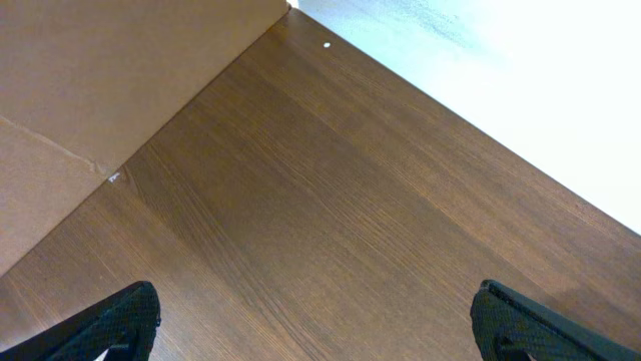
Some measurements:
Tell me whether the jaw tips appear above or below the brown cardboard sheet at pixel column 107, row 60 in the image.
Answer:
In the image, the jaw tips are below the brown cardboard sheet at pixel column 107, row 60.
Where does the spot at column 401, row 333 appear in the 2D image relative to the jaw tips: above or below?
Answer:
The spot at column 401, row 333 appears below the jaw tips in the 2D image.
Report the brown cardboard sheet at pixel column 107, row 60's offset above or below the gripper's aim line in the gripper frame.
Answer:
You'd move 3.2 centimeters up.
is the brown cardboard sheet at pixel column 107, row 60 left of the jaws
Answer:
yes
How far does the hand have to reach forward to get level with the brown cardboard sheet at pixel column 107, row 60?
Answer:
34.4 centimeters more.
